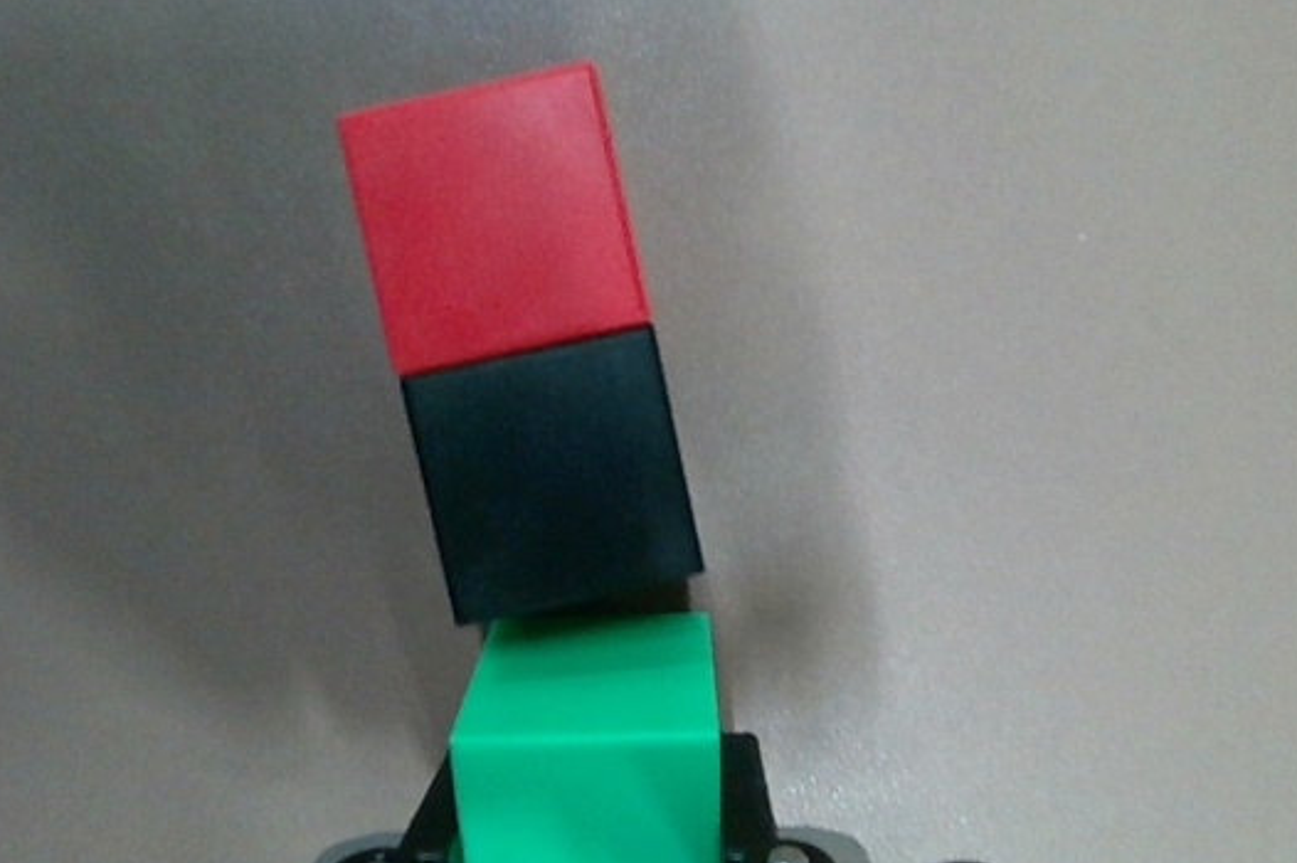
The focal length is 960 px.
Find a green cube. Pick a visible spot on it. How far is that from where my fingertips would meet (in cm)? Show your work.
Where the fingertips would meet: at (603, 785), depth ≈ 16.4 cm
Green cube: at (588, 736), depth ≈ 12.2 cm
Forward = object depth - fingertip depth = 12.2 - 16.4 = -4.2 cm
Right of the fingertips ≈ 0.1 cm
Down from the fingertips ≈ -2.2 cm
Straight-line distance = √(forward² + right² + down²) = √((-4.2)² + 0.1² + (-2.2)²) = 4.7 cm
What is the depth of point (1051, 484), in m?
0.167
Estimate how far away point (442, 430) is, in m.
0.123
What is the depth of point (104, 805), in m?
0.160
